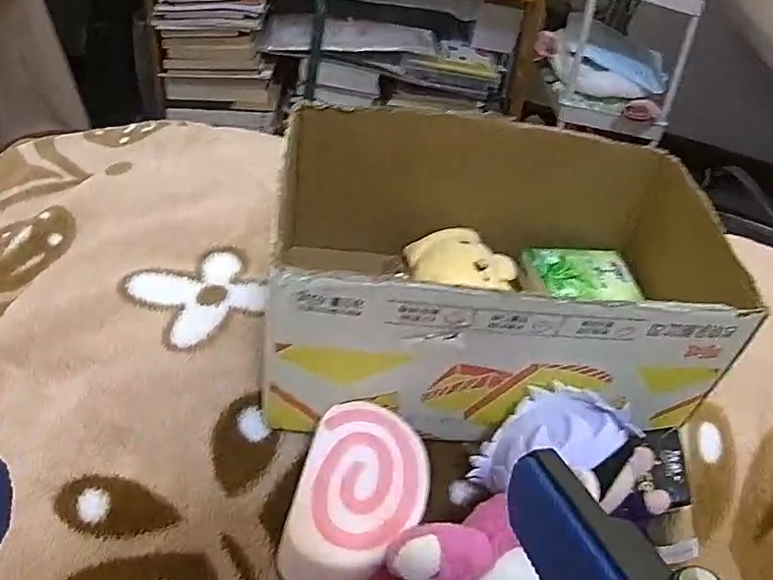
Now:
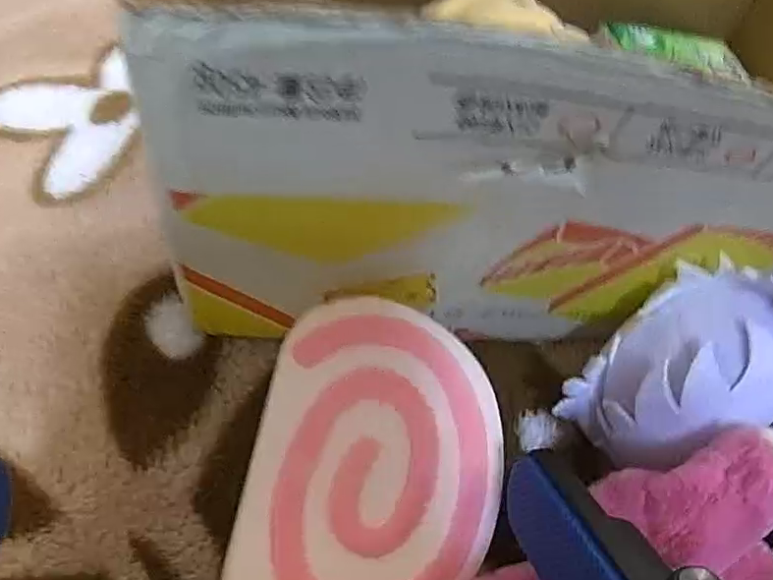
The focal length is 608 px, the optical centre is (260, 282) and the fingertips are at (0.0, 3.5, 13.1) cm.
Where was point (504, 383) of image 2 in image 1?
[441, 464]
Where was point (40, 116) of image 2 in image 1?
[164, 294]
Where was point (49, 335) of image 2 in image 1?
[177, 423]
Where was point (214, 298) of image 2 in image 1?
[284, 404]
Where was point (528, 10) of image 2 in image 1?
[471, 247]
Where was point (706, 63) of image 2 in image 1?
[594, 269]
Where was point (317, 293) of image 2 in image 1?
[337, 401]
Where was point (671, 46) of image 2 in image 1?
[570, 261]
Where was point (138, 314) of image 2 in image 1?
[234, 414]
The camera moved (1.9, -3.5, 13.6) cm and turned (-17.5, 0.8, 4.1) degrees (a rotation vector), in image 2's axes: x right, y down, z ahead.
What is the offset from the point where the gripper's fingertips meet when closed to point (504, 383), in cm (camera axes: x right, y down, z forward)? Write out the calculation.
Match in image 1: (441, 464)
Lens distortion: too large to triangulate
Depth by eye ≈ 16.9 cm
Right of the camera ≈ 7.3 cm
Down from the camera ≈ 3.0 cm
From the fingertips = (right, down, depth) - fingertips = (7.3, 3.0, 16.9) - (0.0, 3.5, 13.1) = (7.3, -0.5, 3.8) cm
Between the fingers? no
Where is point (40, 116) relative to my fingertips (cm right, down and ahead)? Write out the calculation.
Match in image 1: (164, 294)
Lens distortion: too large to triangulate
Depth by eye ≈ 22.2 cm
Right of the camera ≈ -8.7 cm
Down from the camera ≈ -6.5 cm
From the fingertips = (right, down, depth) - fingertips = (-8.7, -6.5, 22.2) - (0.0, 3.5, 13.1) = (-8.7, -10.0, 9.1) cm
Between the fingers? no
